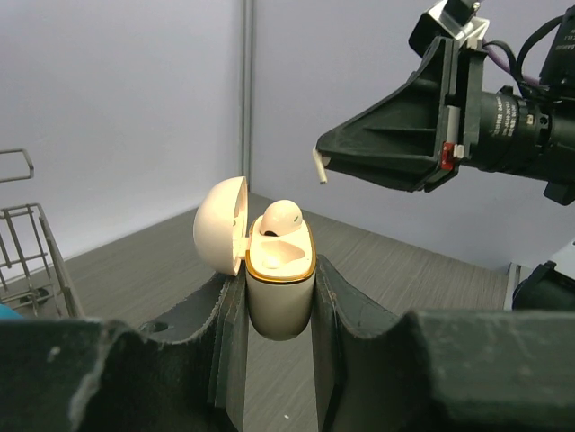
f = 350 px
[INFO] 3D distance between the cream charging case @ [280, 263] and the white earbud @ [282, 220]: 0.02 m.
